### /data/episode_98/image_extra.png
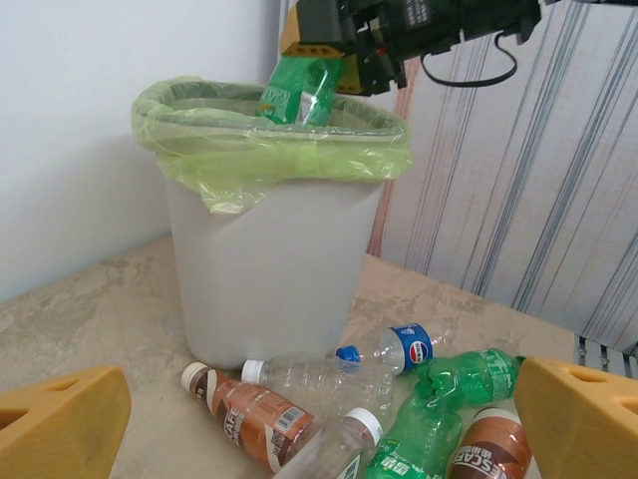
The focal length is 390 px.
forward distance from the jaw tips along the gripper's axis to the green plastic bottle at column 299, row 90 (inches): 12
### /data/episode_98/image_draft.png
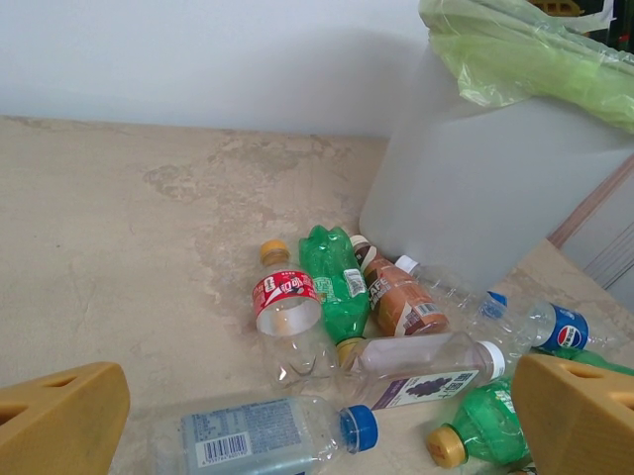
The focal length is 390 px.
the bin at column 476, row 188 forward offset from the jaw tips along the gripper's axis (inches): 12
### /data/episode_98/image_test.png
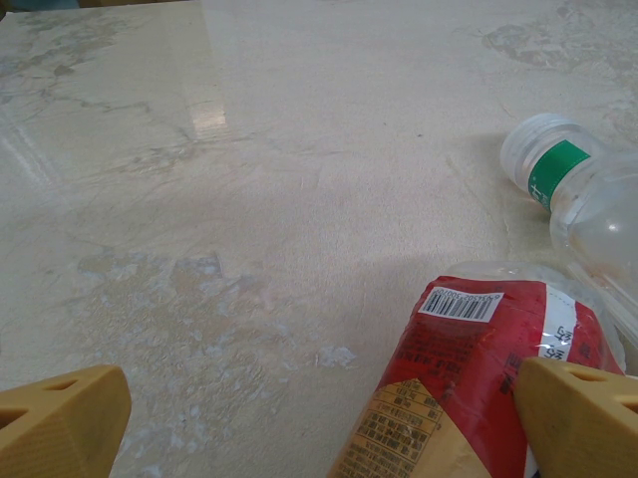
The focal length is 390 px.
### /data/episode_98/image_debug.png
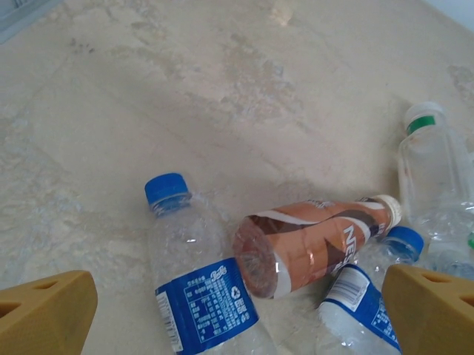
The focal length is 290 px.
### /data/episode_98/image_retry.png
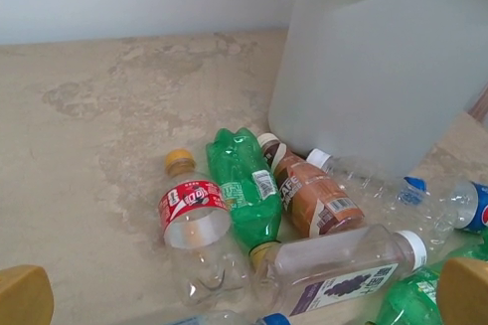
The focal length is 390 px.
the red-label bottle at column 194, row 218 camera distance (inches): 13
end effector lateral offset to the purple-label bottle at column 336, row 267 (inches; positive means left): -3
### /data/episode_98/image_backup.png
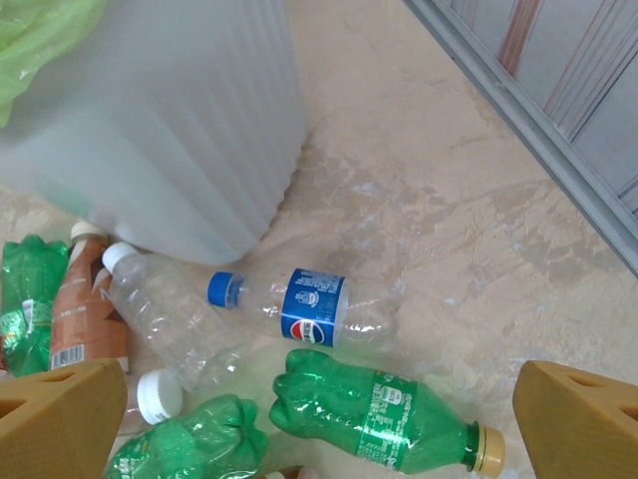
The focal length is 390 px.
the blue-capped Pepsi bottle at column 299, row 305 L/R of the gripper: left
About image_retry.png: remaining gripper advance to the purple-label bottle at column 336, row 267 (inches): 6
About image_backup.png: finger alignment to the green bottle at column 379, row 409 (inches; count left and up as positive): -2, -6
